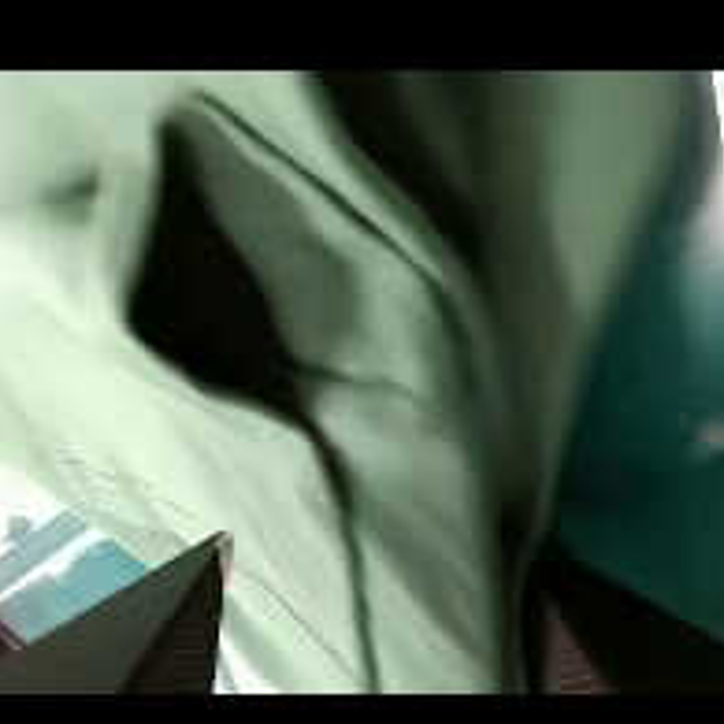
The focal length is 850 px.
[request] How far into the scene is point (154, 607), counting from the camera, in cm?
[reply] about 12.6 cm
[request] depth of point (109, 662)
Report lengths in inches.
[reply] about 4.3 in
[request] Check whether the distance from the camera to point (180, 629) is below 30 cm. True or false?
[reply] true
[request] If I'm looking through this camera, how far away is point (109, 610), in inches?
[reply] about 4.9 in
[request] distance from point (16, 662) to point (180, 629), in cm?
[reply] about 2.8 cm
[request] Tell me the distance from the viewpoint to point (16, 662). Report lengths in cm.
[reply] about 10.8 cm
